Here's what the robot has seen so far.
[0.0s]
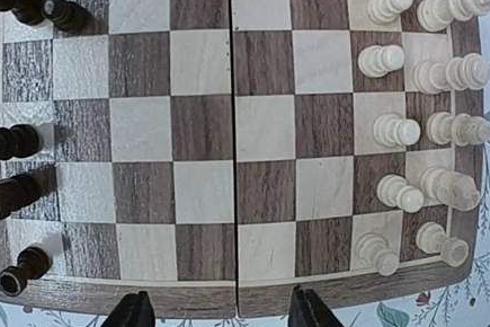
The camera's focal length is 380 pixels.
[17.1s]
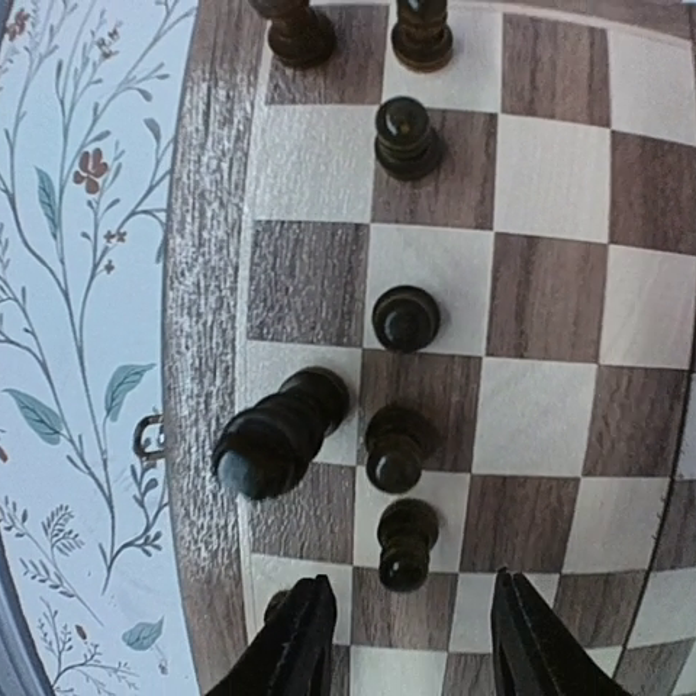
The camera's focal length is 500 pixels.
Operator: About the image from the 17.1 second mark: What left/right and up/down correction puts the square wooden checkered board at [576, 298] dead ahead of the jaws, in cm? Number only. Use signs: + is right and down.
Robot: (4.2, -4.7)
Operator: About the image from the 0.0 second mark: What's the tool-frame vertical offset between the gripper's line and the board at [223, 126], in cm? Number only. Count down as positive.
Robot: -0.5
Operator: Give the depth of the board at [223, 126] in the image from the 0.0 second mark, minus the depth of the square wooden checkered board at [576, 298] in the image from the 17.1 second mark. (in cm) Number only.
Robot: 6.0
